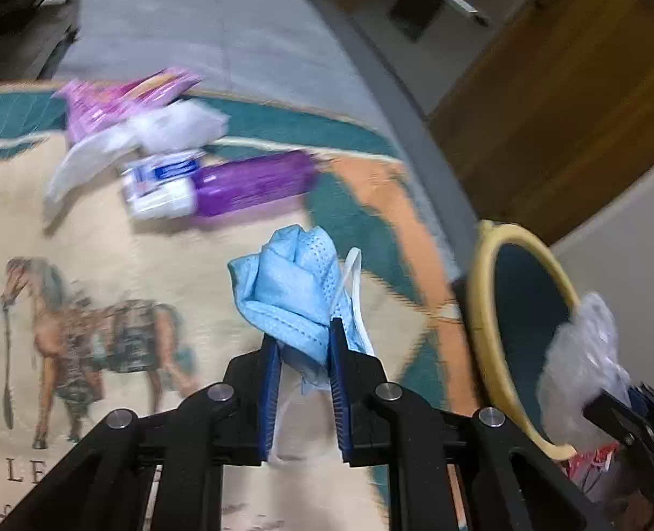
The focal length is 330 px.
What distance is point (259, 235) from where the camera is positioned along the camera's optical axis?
213 millimetres

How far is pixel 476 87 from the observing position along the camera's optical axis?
0.582 m

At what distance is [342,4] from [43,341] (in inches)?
53.49

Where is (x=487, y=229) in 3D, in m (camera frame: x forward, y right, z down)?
(0.305, 0.162, -0.035)

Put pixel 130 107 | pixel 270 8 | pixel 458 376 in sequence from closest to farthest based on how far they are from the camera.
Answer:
pixel 130 107 < pixel 458 376 < pixel 270 8

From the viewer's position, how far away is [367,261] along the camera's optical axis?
241 millimetres

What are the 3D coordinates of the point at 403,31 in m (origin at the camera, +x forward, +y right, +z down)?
(0.741, 0.225, -0.647)

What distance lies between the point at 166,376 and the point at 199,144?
0.158m

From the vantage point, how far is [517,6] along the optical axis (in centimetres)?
43.8

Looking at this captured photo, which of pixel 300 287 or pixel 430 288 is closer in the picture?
pixel 300 287

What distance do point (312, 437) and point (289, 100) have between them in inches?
28.57

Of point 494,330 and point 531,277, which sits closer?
point 494,330

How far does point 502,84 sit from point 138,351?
0.715m

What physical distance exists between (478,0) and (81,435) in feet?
3.014

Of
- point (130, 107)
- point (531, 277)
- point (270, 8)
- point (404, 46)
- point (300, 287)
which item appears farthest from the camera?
point (270, 8)

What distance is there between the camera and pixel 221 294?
0.184 m

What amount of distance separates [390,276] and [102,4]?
1150mm

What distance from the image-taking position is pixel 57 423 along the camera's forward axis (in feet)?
0.352

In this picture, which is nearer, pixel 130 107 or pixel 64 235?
pixel 64 235

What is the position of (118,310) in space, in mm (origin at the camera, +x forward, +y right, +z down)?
(151, -111, 25)

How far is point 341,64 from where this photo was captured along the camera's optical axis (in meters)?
0.930

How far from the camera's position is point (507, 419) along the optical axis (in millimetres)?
67

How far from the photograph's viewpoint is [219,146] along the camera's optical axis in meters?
0.231
